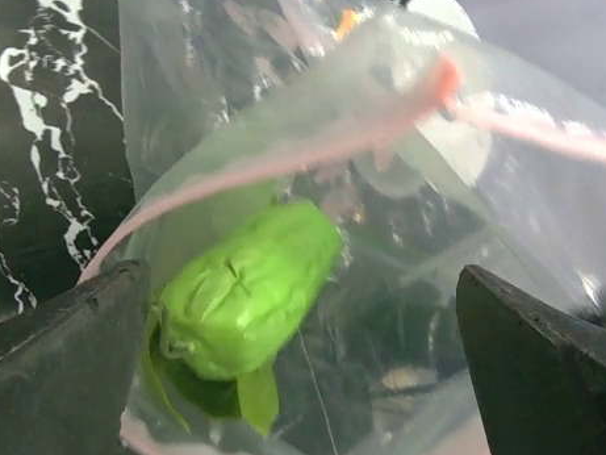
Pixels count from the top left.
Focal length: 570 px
Work out how far the spot at (11, 255) is from the camera's viewpoint. Tell me briefly. 31.3 cm.
I'm trying to tell which is farther from the camera, the spot at (569, 405) or the spot at (509, 428). Tell me briefly. The spot at (509, 428).
What depth does the camera see the spot at (490, 346) at? Tell me briefly. 12.3 cm, roughly.
How far are the spot at (11, 255) and the spot at (490, 346) from each other? Tell me briefly. Straight line: 27.7 cm.
